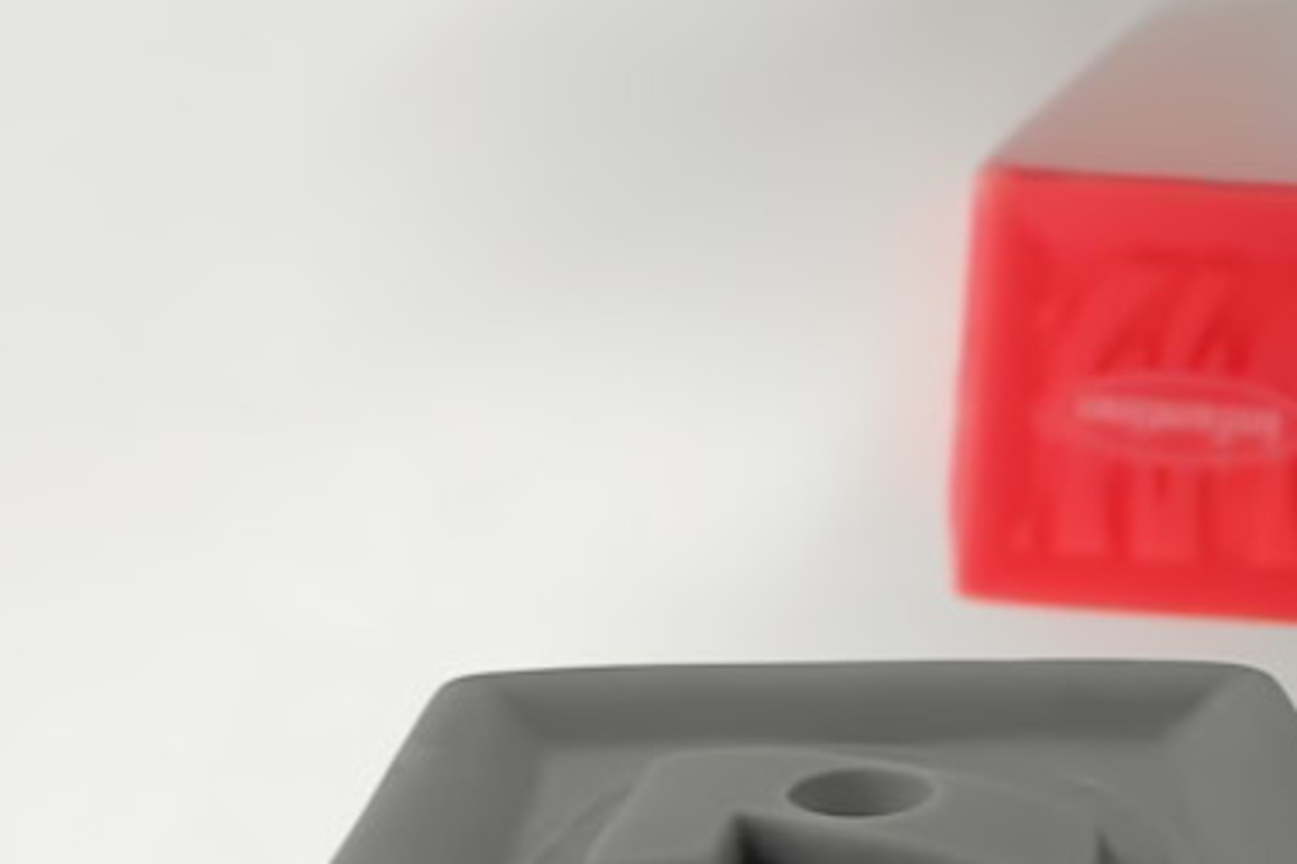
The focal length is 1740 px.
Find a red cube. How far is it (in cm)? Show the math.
Location: (1185, 342)
Edge pixels: (1170, 612), (1205, 183)
Size in pixels = sqrt((1205 - 1170)**2 + (612 - 183)**2) = 430 px
Actual size ~ 5.4 cm
Distance = focal length * actual size / size in pixels = 1740 * 5.4 / 430 = 21.9 cm
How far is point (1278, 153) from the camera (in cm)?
26.0
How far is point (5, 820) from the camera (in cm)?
29.3
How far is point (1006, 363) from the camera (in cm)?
21.9
